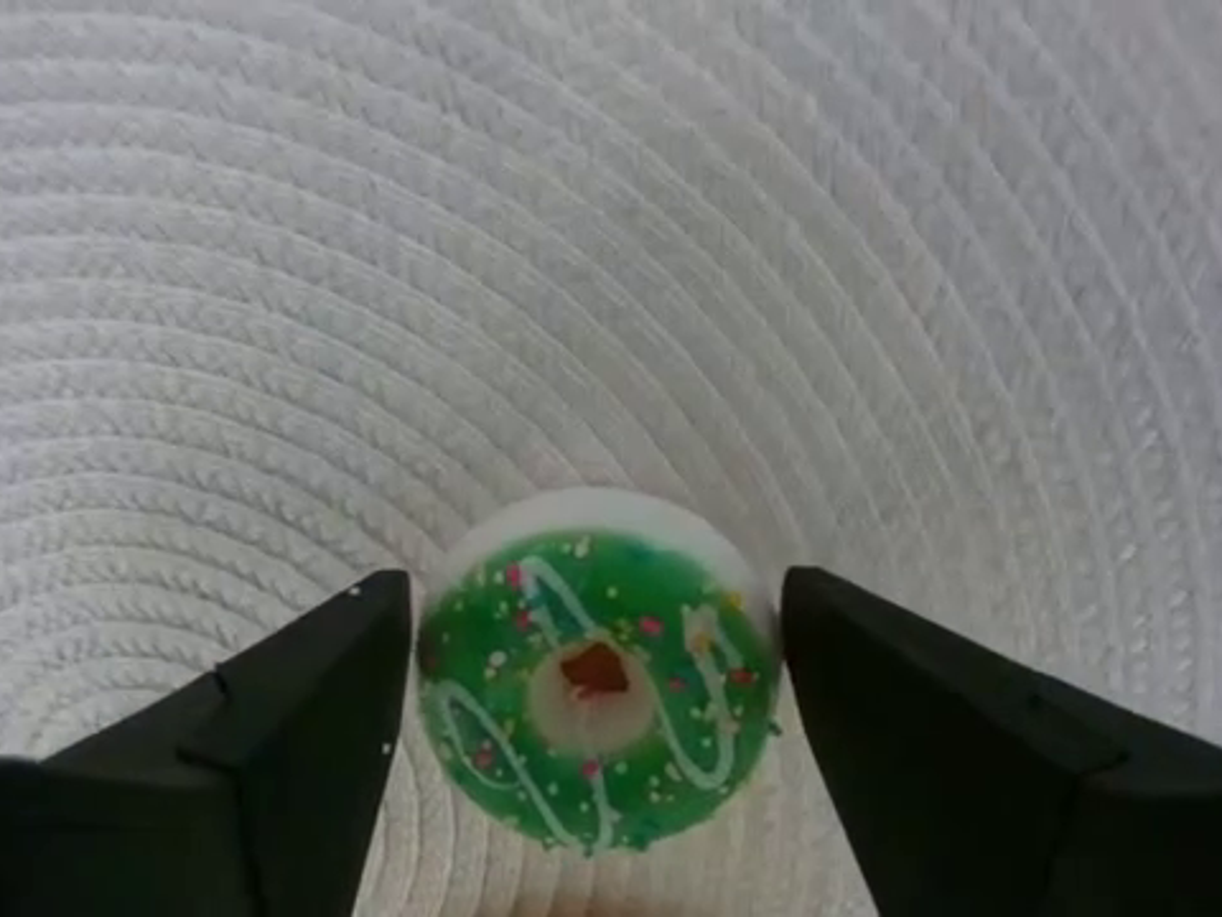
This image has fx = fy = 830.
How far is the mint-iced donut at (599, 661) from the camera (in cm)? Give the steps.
True span: about 4.3 cm
Edge pixels: (418, 671), (777, 671)
Span in pixels = 777 - 418 = 359 px
Depth = focal length * true span / span in pixels = 830 * 4.3 / 359 = 9.9 cm
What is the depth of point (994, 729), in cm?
6.6
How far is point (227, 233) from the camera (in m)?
0.11
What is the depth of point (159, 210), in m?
0.11
